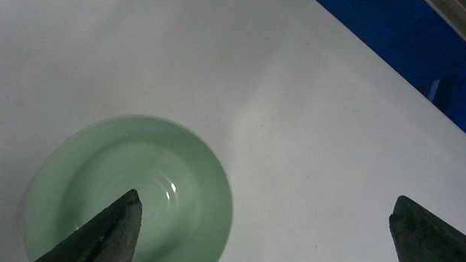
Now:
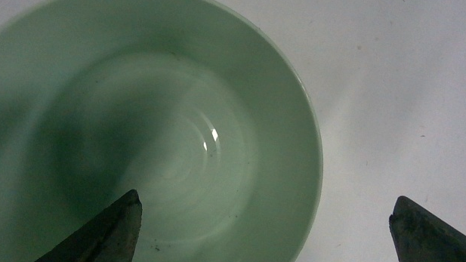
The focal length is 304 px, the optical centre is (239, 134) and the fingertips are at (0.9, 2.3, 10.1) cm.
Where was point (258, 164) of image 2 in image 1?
[201, 204]
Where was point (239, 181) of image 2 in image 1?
[191, 218]
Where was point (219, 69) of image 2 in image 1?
[174, 148]
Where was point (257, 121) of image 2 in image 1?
[199, 178]
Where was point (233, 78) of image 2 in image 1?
[183, 153]
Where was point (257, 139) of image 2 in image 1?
[200, 189]
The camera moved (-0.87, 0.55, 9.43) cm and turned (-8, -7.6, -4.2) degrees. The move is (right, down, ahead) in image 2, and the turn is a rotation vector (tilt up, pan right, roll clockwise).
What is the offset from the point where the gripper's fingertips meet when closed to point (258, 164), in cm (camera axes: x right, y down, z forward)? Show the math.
Match in image 1: (201, 204)
Lens distortion: small
With the camera's turn undone = (201, 204) rotated by (8, 7.6, 4.2) degrees = (239, 159)
Parallax in x = 239 - 258 = -19 px
Pixels from centre = 239 - 239 = 0 px
Depth = (focal length · move right - pixels from centre · move ahead) / parallax = (304 · (-0.87) - 0 · 9.43) / (-19) = (-264.48 - 0) / (-19) = -264.48 / (-19) = 13.9 cm
Right of the camera = (x - centre x) · depth / focal length = (258 - 239) · 13.9 / 304 = 0.9 cm
Down from the camera = (y - centre y) · depth / focal length = (164 - 134) · 13.9 / 304 = 1.4 cm
Offset = (right, down, depth) - fingertips = (0.9, 1.4, 13.9) - (0.9, 2.3, 10.1) = (0.0, -0.9, 3.8) cm
If I closed now, would that point be between the fingertips? no
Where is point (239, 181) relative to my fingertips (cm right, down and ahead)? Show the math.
Match in image 1: (191, 218)
Lens distortion: small
With the camera's turn undone = (191, 218) rotated by (8, 7.6, 4.2) degrees = (228, 171)
Parallax in x = 228 - 239 = -11 px
Pixels from centre = 228 - 239 = -11 px
Depth = (focal length · move right - pixels from centre · move ahead) / parallax = (304 · (-0.87) - (-11) · 9.43) / (-11) = (-264.48 - (-103.73)) / (-11) = -160.75 / (-11) = 14.6 cm
Right of the camera = (x - centre x) · depth / focal length = (239 - 239) · 14.6 / 304 = 0.0 cm
Down from the camera = (y - centre y) · depth / focal length = (181 - 134) · 14.6 / 304 = 2.3 cm
Offset = (right, down, depth) - fingertips = (0.0, 2.3, 14.6) - (0.9, 2.3, 10.1) = (-0.9, 0.0, 4.5) cm
If I closed now, would that point be between the fingertips? no
